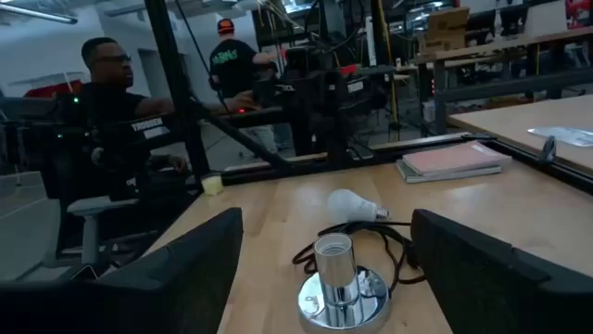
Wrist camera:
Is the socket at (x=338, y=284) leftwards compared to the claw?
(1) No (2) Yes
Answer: (1) No
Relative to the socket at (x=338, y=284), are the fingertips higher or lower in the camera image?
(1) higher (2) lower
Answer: (1) higher
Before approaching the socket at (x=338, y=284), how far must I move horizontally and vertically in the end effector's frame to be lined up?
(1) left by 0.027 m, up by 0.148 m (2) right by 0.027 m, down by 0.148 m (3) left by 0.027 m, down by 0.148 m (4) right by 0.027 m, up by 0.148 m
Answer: (2) right by 0.027 m, down by 0.148 m
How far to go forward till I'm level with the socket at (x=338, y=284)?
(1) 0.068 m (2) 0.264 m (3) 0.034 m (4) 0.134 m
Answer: (4) 0.134 m
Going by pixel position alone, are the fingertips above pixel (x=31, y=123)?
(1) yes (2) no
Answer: (2) no
